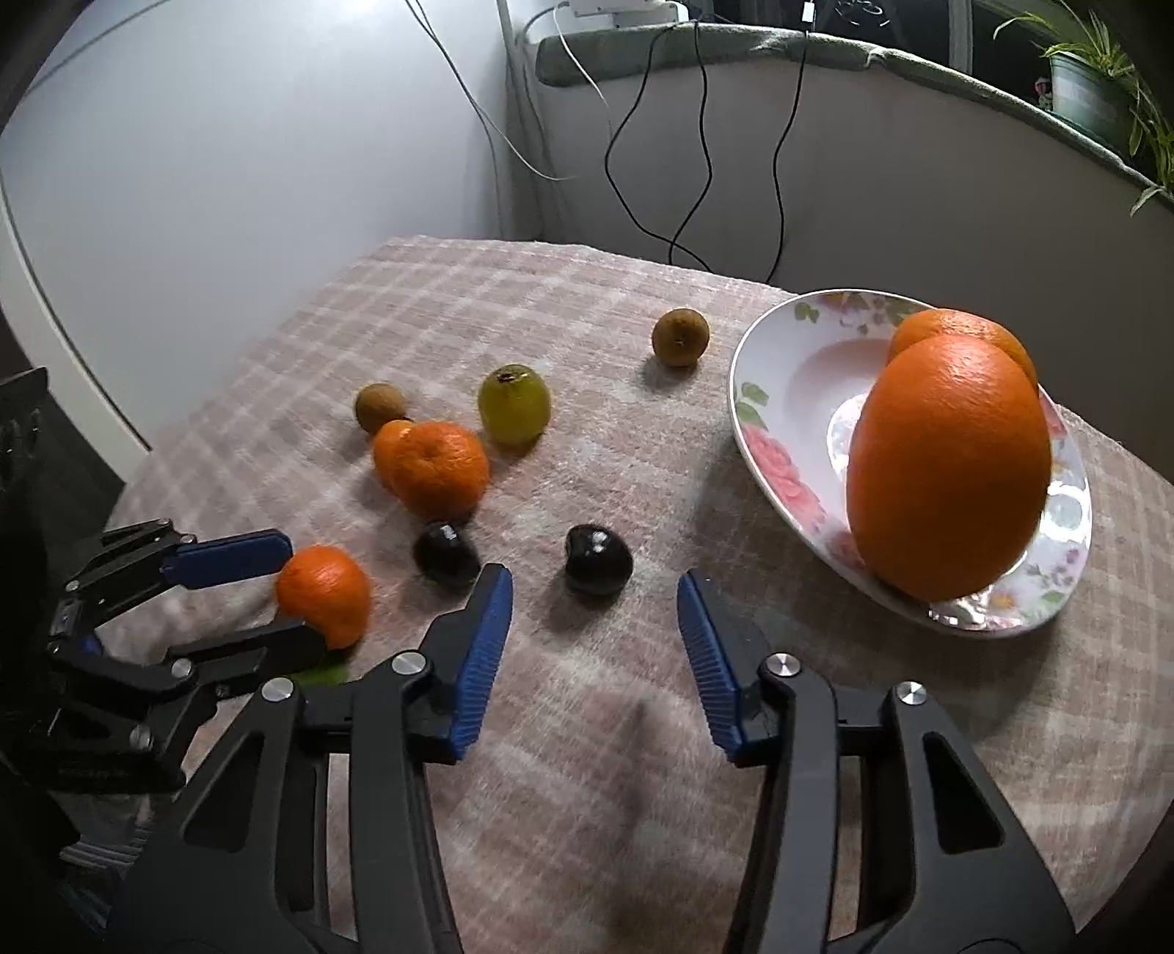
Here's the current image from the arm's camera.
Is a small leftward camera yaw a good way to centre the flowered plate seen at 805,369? No
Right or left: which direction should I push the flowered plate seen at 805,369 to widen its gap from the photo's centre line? Right
